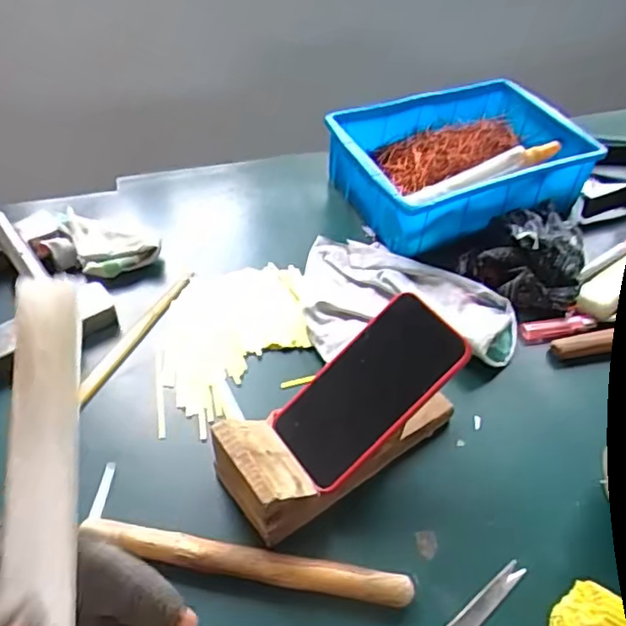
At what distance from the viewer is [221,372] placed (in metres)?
0.586

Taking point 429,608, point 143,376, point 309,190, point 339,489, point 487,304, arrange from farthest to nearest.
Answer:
1. point 309,190
2. point 487,304
3. point 143,376
4. point 339,489
5. point 429,608

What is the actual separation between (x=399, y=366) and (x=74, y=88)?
1.255 m

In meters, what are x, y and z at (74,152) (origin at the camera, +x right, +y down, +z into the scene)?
(-0.603, -0.407, 1.562)

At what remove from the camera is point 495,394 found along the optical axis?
58.9 centimetres

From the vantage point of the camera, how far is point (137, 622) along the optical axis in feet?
0.716

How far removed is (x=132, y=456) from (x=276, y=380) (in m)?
0.149

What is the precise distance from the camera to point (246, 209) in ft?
2.450

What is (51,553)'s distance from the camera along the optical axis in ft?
0.626

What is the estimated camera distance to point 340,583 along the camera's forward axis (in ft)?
1.461

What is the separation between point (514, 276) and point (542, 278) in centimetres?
2.9

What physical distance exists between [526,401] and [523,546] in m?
0.148

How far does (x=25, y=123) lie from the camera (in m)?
1.455

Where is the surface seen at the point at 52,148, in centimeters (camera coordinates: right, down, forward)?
(-64.6, -40.8, 153.3)

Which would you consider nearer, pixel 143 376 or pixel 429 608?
pixel 429 608

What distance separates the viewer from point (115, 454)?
0.520 meters

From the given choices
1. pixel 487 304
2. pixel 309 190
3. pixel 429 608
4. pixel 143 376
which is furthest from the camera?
pixel 309 190

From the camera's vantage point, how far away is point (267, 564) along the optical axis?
0.445 meters

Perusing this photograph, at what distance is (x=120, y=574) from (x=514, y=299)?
540 millimetres

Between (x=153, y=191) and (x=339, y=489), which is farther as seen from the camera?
(x=153, y=191)

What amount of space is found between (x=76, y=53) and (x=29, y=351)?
134.0cm

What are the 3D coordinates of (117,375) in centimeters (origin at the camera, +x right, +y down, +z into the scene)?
(-18.6, 6.0, 58.7)

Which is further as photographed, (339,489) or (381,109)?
(381,109)
